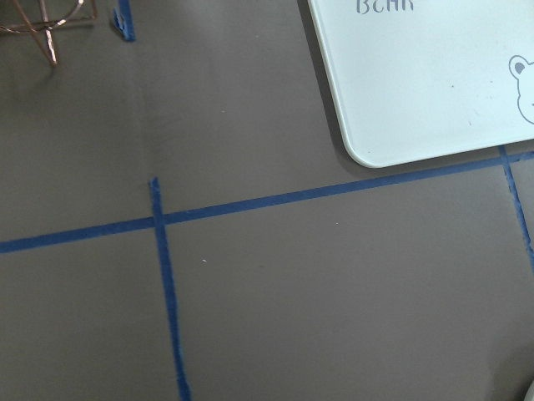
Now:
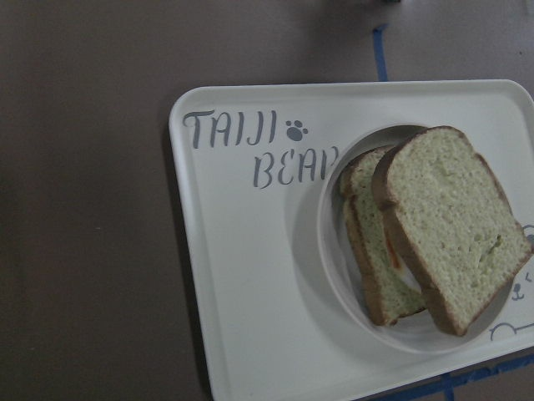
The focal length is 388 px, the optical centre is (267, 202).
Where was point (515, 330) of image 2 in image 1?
out of view
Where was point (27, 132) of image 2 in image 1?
out of view
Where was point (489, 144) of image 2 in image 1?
out of view
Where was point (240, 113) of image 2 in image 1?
out of view
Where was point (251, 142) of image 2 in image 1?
out of view
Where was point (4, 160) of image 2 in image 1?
out of view
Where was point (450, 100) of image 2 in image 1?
out of view
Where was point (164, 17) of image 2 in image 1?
out of view
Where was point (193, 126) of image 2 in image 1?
out of view
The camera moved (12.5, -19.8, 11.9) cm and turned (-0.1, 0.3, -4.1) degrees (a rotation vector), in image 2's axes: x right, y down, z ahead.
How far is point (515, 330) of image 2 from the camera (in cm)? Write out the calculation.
Match in image 1: out of view, so can't triangulate
Depth by eye ≈ 37.0 cm
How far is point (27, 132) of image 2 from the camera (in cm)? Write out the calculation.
Match in image 1: out of view, so can't triangulate
Depth by eye ≈ 28.2 cm
